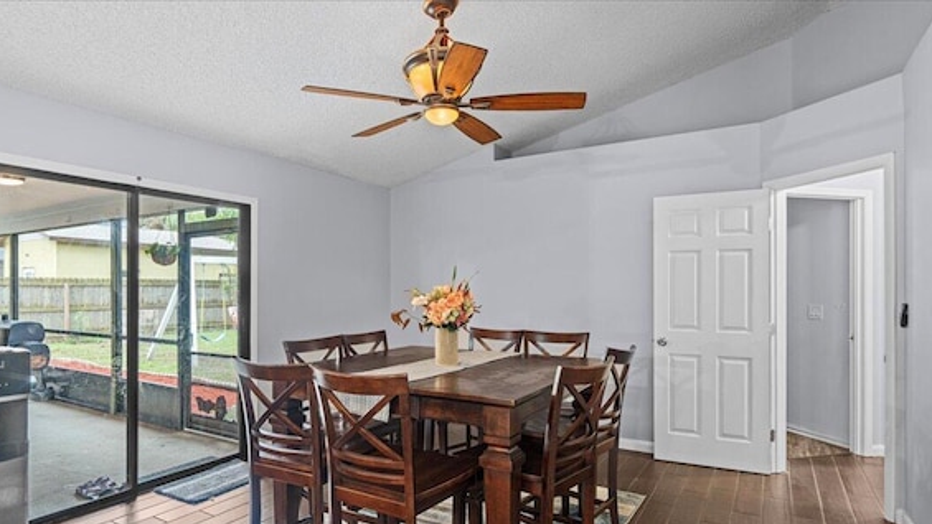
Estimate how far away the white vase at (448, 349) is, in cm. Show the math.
Edges: (446, 328), (446, 366)
Actual size ≈ 21.0 cm
Size in the image = 366 - 328 = 38 px
Focal length ≈ 560 px
Depth = focal length * actual size / size in the image = 560 * 21.0 / 38 = 309.5 cm
